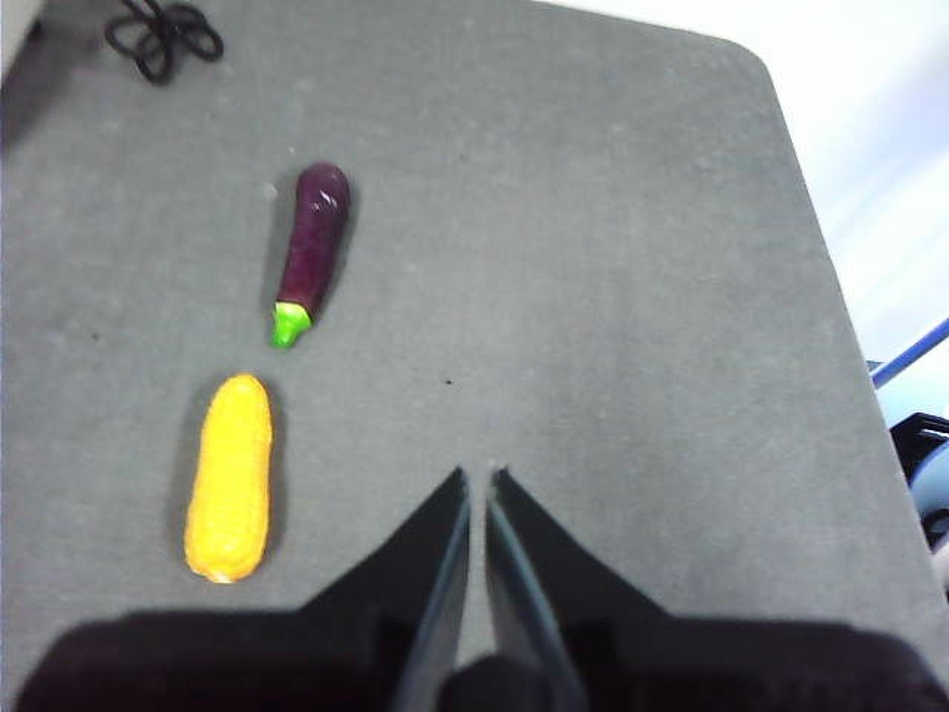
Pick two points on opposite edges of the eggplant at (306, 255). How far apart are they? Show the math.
Actual span: about 3.3 cm
Edge pixels: (289, 252), (334, 261)
Span in the image = sqrt((334 - 289)^2 + (261 - 252)^2) = 46 px
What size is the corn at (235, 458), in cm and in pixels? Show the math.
Actual span: about 13.1 cm
Edge pixels: (218, 582), (248, 374)
Span in the image = sqrt((248 - 218)^2 + (582 - 374)^2) = 210 px
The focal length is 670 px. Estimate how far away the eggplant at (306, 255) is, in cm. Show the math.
Depth = focal length * actual span / span in the image = 670 * 3.3 / 46 = 48.1 cm
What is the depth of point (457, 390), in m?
0.504
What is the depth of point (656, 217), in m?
0.650
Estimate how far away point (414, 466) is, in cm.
46.6
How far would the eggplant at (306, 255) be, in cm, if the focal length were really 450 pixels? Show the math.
Depth = focal length * actual span / span in the image = 450 * 3.3 / 46 = 32.3 cm
